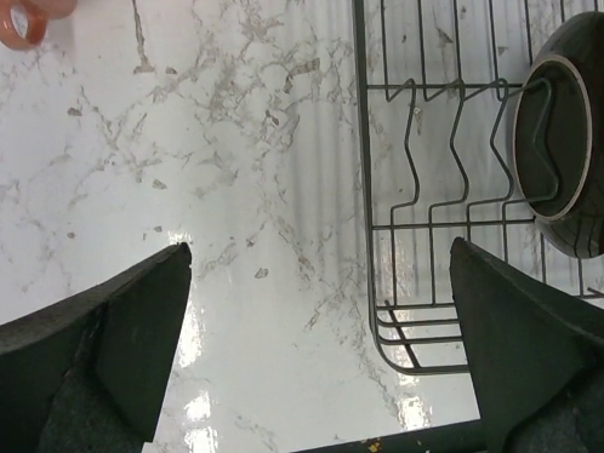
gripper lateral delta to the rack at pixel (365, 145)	3 cm right
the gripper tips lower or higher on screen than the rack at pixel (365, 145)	lower
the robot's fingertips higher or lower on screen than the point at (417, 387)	higher
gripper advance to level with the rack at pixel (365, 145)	18 cm
